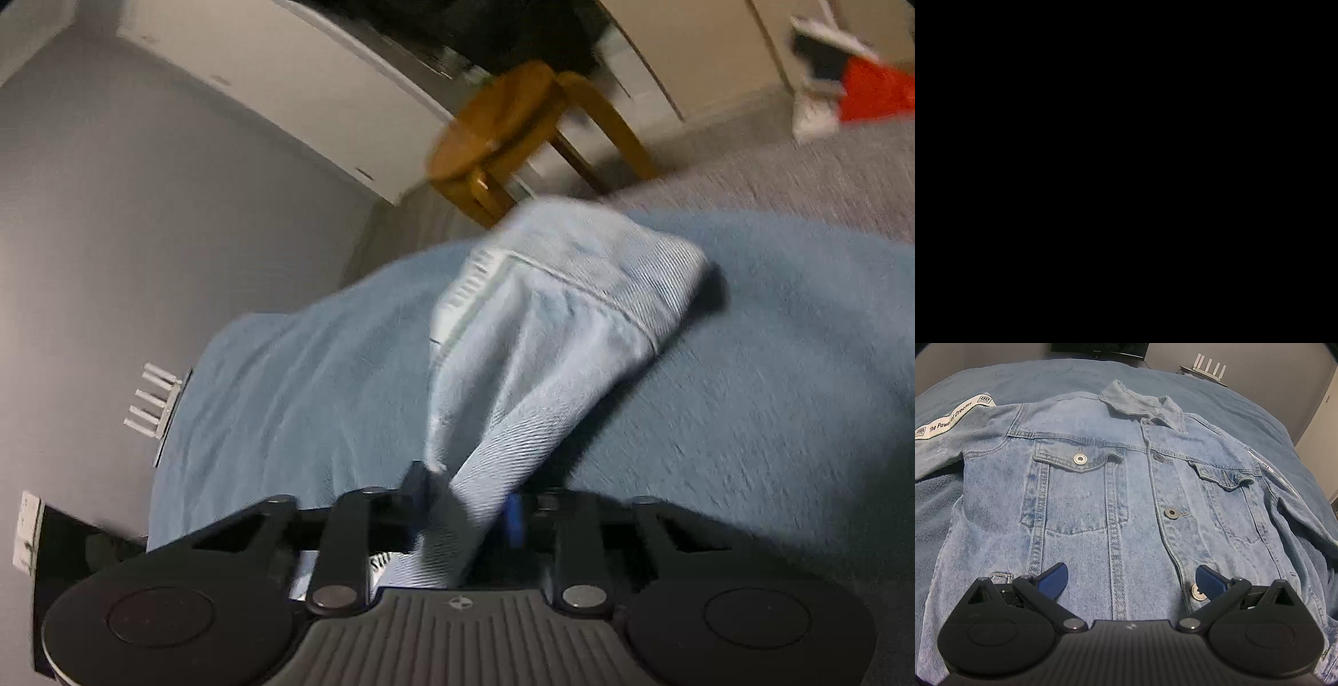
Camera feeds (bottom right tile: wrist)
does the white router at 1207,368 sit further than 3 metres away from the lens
No.
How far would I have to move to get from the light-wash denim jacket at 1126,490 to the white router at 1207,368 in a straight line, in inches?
68.3 inches.
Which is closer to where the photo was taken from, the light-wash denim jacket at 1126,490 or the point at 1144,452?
The light-wash denim jacket at 1126,490.
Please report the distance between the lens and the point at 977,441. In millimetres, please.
201 millimetres.
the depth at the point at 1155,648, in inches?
1.9 inches.
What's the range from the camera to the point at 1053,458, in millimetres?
235 millimetres.
